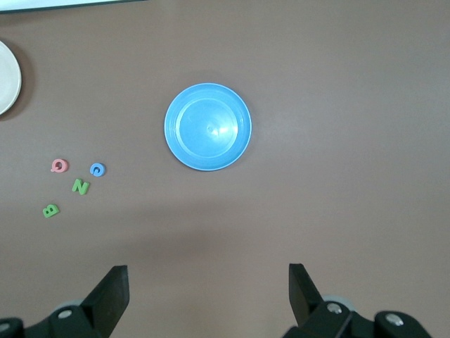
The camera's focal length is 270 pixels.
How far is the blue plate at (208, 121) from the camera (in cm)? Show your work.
Physical size ≈ 19.9 cm
Opposite edges: (208, 83), (208, 170)
Size in pixels = 170 - 83 = 87 px
Depth = focal length · physical size / size in pixels = 270 · 19.9 / 87 = 61.8 cm
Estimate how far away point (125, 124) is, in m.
0.64
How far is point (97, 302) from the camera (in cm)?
11.4
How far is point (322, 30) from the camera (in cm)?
63.0
